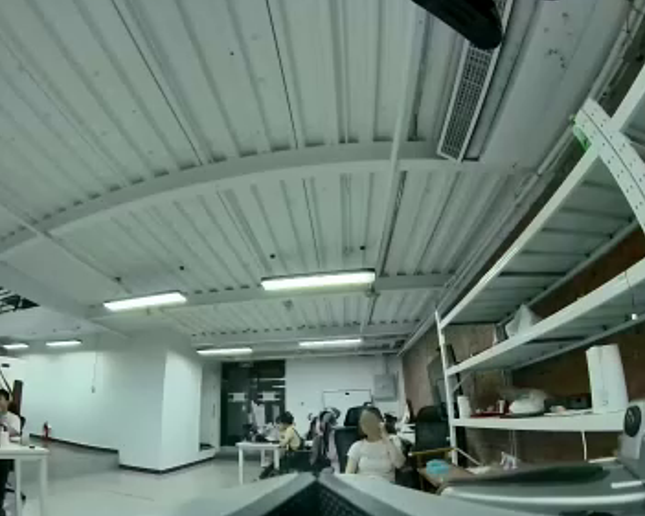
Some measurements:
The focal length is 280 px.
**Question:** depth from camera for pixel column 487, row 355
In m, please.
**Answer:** 1.507 m

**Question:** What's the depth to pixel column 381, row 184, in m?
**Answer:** 2.371 m

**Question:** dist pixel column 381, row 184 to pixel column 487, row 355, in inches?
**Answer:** 61.4 in

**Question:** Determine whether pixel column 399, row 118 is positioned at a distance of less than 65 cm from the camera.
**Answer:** no

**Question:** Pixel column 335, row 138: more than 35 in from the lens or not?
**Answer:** yes

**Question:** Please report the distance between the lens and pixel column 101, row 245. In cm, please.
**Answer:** 265.5 cm

